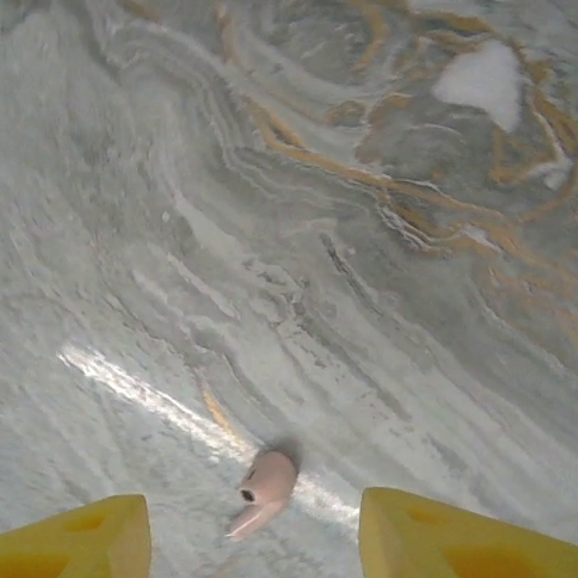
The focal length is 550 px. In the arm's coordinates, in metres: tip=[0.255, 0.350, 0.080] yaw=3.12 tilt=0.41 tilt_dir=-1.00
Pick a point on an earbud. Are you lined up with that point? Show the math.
Earbud: pixel (265, 486)
Going straight down, the gripper lands at: (307, 410)
Offset right in the picture ≈ -0.011 m
Offset up in the picture ≈ -0.018 m
Picture right, in the arm's axes = (cos(yaw), sin(yaw)) = (cos(3.12), sin(3.12)) = (-1.000, 0.022)
Picture up, in the arm's axes = (-sin(yaw), cos(yaw)) = (-0.022, -1.000)
Move = offset right × picture right + offset up × picture up = -0.011 × (-1.000, 0.022) + (-0.018) × (-0.022, -1.000) = (0.011, 0.018) m
Goal = tip + move = (0.255, 0.350) + (0.011, 0.018) = (0.266, 0.368) m
Length of the move = √(0.011² + 0.018²) = 0.021 m
Lined up (within 0.02 m)? 0.021 ≥ 0.02, so no
